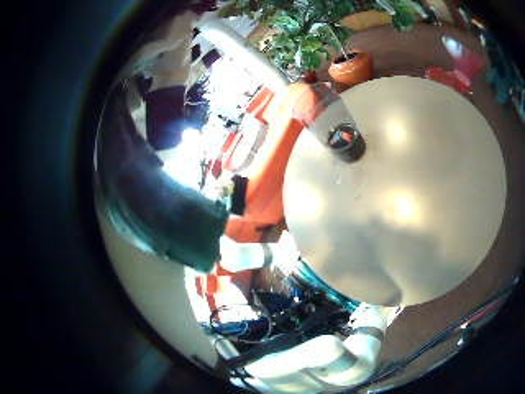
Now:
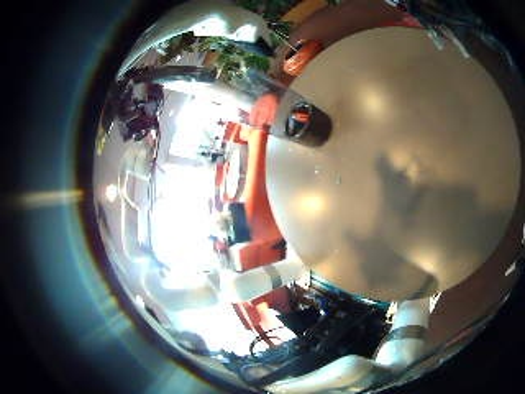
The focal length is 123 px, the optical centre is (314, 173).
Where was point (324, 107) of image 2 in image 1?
[363, 132]
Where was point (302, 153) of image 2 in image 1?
[332, 162]
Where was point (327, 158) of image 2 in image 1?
[351, 175]
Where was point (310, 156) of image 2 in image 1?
[338, 168]
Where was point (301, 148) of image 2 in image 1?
[332, 158]
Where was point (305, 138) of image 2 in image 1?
[342, 154]
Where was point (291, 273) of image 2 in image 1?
[278, 257]
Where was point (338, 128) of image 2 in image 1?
[370, 156]
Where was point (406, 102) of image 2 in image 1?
[428, 159]
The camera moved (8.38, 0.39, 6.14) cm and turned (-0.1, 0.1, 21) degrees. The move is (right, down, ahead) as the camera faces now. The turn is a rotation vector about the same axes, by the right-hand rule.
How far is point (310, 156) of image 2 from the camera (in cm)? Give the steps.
Match in image 1: (338, 168)
Lens distortion: small
Corrected for the turn = (338, 168) rotated by (0.1, -0.1, -21) degrees = (334, 160)
Shift in x = 334 - 310 = 24 px
Pixels from centre = 334 - 314 = 20 px
Depth = (focal length · move right - pixels from centre · move ahead) / shift = (123 · 8.38 - 20 · 6.14) / 24 = (1030.74 - 122.8) / 24 = 907.94 / 24 = 37.8 cm
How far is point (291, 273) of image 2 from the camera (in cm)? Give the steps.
Match in image 1: (278, 257)
Lens distortion: too large to triangulate
Depth ≈ 36.9 cm
